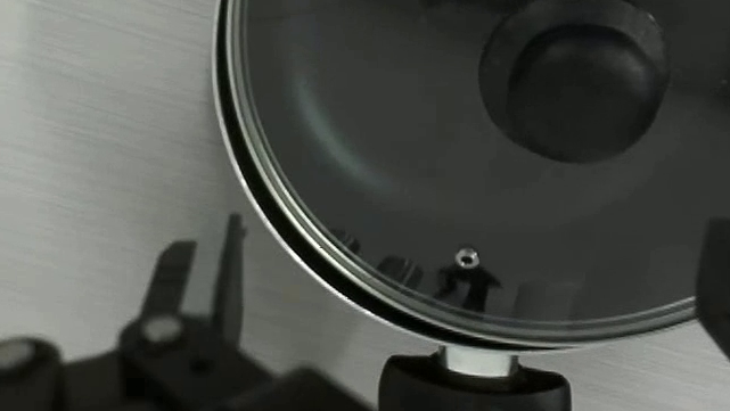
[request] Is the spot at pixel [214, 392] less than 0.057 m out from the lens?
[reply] no
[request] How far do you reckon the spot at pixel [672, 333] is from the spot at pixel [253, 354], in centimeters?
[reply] 23 cm
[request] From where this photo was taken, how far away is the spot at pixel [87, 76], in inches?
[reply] 17 in
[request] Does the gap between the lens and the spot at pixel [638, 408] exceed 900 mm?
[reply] no
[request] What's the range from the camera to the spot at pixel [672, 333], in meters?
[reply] 0.47 m
